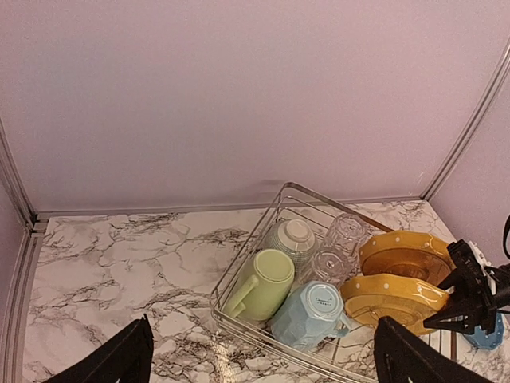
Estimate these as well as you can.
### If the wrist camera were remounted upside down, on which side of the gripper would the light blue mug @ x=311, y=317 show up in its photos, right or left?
Left

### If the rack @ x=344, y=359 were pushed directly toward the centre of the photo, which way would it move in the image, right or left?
Left

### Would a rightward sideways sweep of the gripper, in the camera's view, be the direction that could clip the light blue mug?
Yes

